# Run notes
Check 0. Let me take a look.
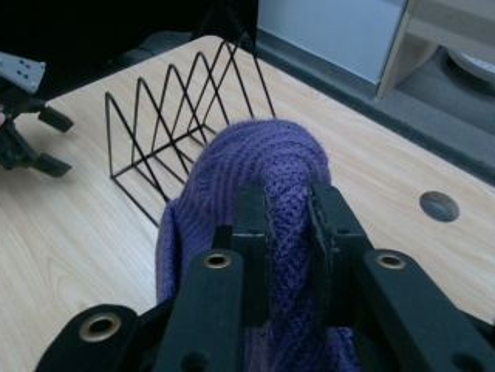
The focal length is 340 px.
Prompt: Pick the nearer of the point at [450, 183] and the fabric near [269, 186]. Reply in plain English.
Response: The fabric near [269, 186] is closer to the camera.

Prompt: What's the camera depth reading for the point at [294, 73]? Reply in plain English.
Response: Estimated at 66.3 inches.

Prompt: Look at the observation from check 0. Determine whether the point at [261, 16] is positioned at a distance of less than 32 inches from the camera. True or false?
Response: false

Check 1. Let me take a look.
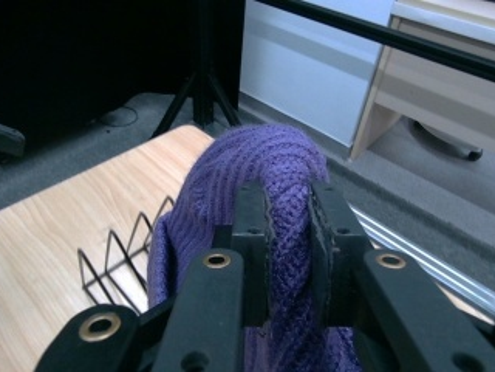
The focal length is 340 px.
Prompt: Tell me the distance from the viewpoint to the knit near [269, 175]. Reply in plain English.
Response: Around 4.7 inches.

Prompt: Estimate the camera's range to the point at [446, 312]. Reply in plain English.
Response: Somewhere near 2.2 inches.

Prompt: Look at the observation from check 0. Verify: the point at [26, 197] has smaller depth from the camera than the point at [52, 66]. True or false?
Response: true

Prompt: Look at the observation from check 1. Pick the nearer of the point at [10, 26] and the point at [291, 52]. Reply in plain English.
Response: The point at [10, 26], I think.

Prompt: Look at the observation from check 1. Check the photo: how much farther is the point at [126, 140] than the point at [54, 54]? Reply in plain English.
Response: Depth difference is 12.2 inches.

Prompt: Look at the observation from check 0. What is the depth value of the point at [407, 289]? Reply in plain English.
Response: Maybe 2.4 inches.

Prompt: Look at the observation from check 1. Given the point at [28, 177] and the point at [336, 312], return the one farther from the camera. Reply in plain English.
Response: Farther: the point at [28, 177]

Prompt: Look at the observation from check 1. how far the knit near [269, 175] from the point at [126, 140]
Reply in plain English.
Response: Looks like 66.5 inches.

